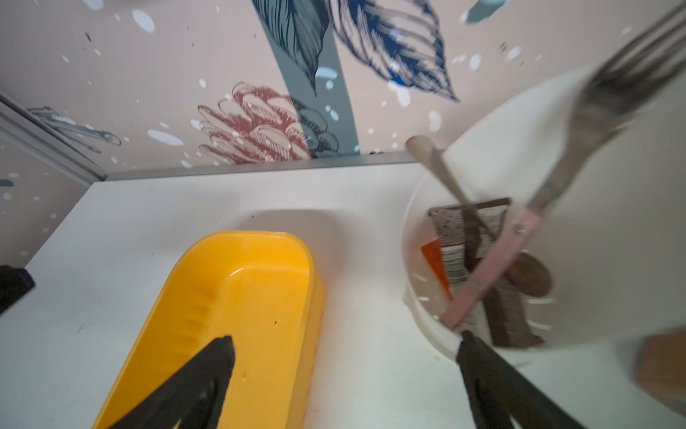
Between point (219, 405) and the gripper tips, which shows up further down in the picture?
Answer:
Point (219, 405).
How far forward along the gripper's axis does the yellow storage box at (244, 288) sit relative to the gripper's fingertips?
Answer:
16.0 cm.
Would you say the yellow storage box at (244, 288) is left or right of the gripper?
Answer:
Left.
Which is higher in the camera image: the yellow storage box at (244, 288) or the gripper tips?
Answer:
The yellow storage box at (244, 288).
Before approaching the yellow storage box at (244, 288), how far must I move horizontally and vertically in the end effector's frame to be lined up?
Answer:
Left by 12.2 cm, down by 12.0 cm.
